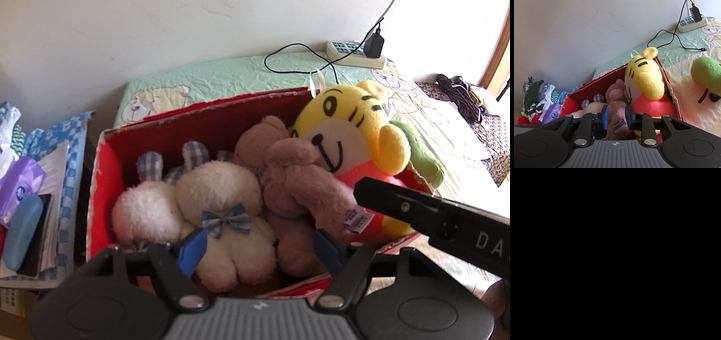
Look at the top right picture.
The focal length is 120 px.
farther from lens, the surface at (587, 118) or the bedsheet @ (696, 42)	the bedsheet @ (696, 42)
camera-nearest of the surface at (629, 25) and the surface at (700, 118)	the surface at (700, 118)
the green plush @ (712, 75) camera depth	0.190 m
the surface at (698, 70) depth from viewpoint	0.217 m
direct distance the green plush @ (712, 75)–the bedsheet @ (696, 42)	0.253 m
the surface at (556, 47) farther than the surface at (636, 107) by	0.457 m
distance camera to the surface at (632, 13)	0.499 m
